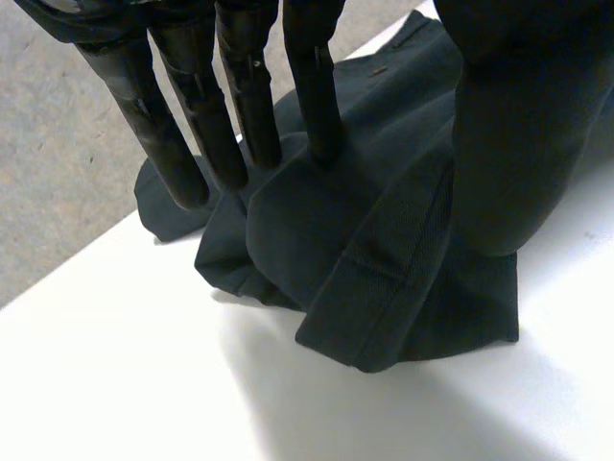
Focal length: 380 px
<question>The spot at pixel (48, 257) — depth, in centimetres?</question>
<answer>57.7 cm</answer>
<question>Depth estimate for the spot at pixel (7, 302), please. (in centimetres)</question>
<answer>56.4 cm</answer>
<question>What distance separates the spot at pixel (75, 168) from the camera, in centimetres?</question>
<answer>56.9 cm</answer>
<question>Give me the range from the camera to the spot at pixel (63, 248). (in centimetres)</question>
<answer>58.4 cm</answer>
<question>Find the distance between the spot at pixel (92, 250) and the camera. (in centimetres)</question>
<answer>56.1 cm</answer>
